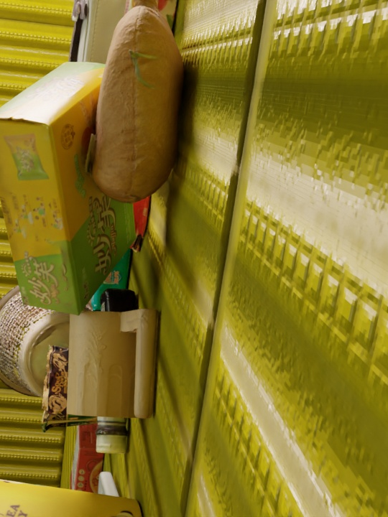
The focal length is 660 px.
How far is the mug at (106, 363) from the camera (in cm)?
66.8
